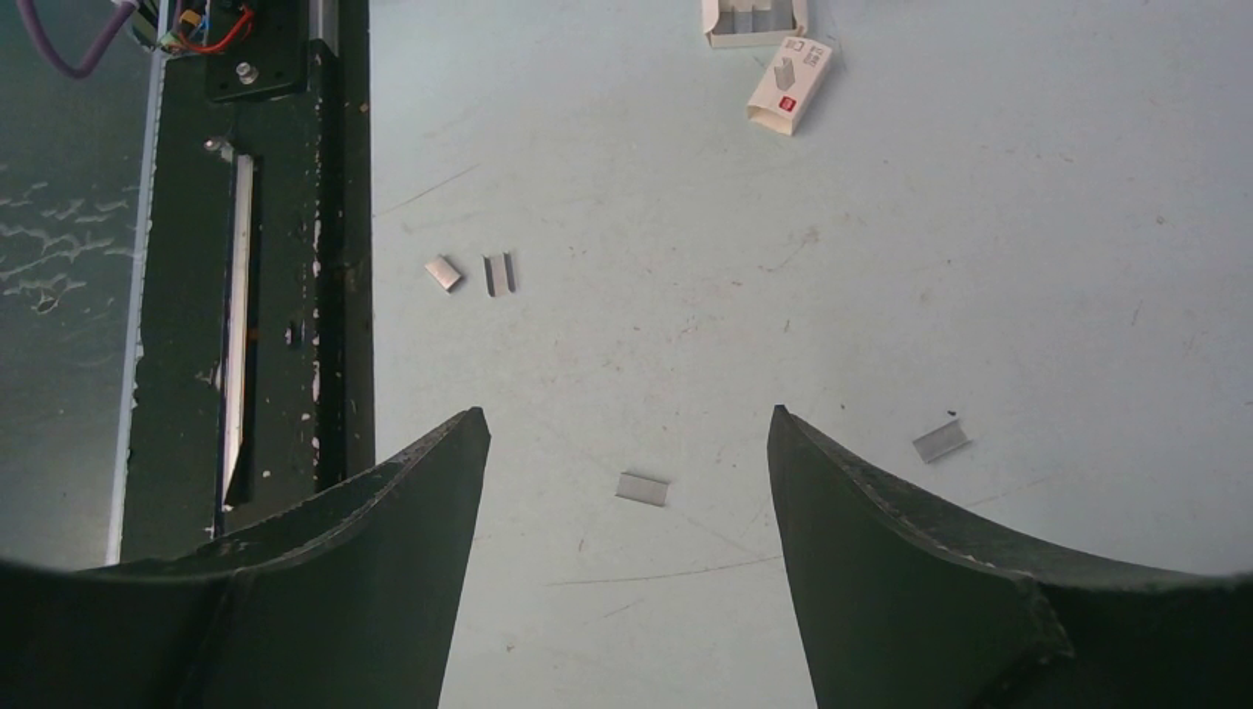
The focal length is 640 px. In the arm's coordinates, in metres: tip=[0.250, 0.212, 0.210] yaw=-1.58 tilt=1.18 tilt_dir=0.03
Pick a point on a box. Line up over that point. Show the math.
Box: pixel (798, 67)
Going straight down, the gripper lands at: (666, 490)
Offset right in the image ~ 0.085 m
Offset up in the image ~ 0.243 m
Image right, in the arm's axes = (cos(yaw), sin(yaw)) = (cos(-1.58), sin(-1.58)) = (-0.009, -1.000)
Image up, in the arm's axes = (-sin(yaw), cos(yaw)) = (1.000, -0.009)
Move = offset right * image right + offset up * image up = 0.085 * (-0.009, -1.000) + 0.243 * (1.000, -0.009) = (0.242, -0.087) m
Goal = tip + move = (0.250, 0.212) + (0.242, -0.087) = (0.492, 0.125) m
Length of the move = sqrt(0.242**2 + (-0.087)**2) = 0.257 m
Already lined up (within 0.02 m)? 0.257 >= 0.02, so no
